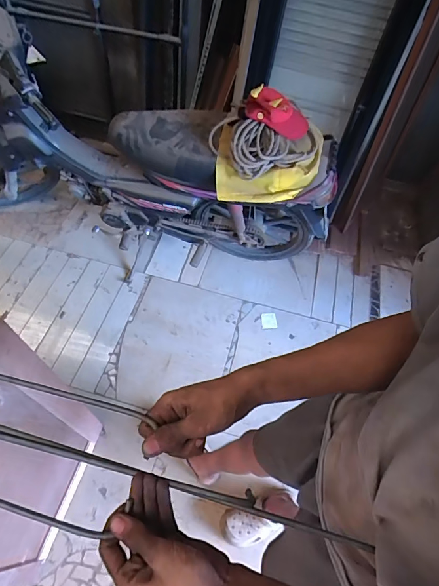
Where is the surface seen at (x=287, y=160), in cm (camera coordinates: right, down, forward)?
(21.2, -41.3, 114.9)

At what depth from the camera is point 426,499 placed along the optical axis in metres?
0.297

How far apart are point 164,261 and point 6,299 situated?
0.748 meters

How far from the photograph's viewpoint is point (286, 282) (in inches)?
72.13

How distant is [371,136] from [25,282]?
1.758m

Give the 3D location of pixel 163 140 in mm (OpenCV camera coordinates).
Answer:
(-188, -511, 1231)

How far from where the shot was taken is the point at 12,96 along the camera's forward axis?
3.352 feet

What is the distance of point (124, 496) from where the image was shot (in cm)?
128.2

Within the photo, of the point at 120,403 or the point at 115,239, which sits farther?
the point at 115,239

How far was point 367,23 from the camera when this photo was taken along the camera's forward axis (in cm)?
145.3

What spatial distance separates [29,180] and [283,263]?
1.412 meters

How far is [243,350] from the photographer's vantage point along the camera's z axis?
1.629 metres

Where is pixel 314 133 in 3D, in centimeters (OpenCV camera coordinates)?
(31.4, -52.6, 121.0)

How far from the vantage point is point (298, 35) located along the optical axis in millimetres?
1515

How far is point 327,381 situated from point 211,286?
1365 millimetres

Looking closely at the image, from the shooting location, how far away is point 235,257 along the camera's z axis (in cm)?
188.0

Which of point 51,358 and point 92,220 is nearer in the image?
point 51,358

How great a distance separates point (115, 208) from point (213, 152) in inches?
24.11

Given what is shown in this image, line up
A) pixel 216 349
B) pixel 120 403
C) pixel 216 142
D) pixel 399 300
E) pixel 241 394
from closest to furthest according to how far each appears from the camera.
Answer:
1. pixel 241 394
2. pixel 216 142
3. pixel 120 403
4. pixel 216 349
5. pixel 399 300

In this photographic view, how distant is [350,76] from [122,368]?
1.590m

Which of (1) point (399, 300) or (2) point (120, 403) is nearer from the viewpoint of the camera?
(2) point (120, 403)

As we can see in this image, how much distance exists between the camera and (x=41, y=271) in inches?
69.44

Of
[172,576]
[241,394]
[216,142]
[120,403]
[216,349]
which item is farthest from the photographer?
[216,349]
